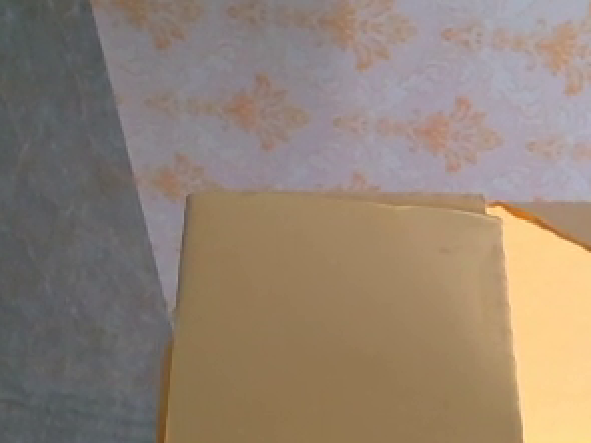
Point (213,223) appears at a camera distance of 9.6 cm.
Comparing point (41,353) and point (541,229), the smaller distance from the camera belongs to point (541,229).
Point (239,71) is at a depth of 50.0 cm.
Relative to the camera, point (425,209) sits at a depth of 9.9 cm.
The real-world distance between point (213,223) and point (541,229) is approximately 4.9 cm.
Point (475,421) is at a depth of 8.6 cm.
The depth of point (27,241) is 43.0 cm.
